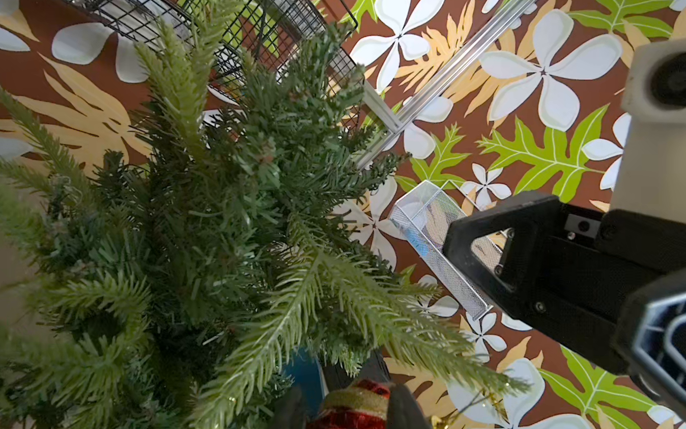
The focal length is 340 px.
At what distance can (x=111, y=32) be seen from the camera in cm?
39.9

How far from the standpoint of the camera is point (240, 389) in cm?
12.9

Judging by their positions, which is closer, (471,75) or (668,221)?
(668,221)

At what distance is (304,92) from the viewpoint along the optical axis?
16.4cm

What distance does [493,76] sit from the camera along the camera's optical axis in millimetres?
803

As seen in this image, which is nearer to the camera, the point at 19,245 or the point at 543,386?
the point at 19,245

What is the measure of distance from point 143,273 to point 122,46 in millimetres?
363

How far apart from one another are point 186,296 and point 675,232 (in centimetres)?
22.2

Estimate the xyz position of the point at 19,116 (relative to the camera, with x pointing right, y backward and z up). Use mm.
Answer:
(-224, -238, 64)

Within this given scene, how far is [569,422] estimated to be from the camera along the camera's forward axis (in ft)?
2.137

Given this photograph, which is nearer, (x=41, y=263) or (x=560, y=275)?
(x=41, y=263)

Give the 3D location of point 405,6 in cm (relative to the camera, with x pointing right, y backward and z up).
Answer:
(11.2, -61.1, 35.0)

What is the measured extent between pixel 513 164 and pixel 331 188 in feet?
2.210

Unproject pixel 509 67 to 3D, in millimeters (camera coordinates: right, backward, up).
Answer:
(387, -787, 320)

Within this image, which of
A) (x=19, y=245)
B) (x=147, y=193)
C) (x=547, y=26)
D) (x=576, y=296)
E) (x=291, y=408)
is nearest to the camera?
(x=291, y=408)

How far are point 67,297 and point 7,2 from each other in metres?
0.372

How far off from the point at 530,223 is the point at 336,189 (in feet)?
0.360

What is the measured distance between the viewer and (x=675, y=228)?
5.61 inches

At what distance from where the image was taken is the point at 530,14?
2.565 feet

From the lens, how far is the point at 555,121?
725mm

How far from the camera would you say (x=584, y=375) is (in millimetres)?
649

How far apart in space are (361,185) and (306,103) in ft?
0.222

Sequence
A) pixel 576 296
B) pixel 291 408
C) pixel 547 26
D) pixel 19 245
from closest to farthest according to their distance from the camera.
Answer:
pixel 291 408, pixel 19 245, pixel 576 296, pixel 547 26
